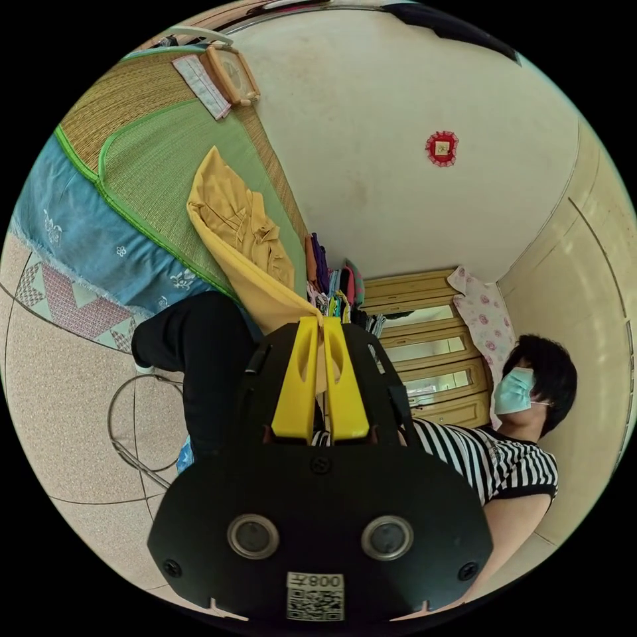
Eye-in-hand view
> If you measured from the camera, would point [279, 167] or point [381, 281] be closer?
point [279, 167]
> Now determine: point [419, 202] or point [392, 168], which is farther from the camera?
point [419, 202]
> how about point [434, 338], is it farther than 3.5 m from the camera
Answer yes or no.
no
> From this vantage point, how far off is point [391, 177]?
1.26 m
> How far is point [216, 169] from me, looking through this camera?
0.48 m
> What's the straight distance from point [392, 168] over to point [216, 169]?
1.40 m
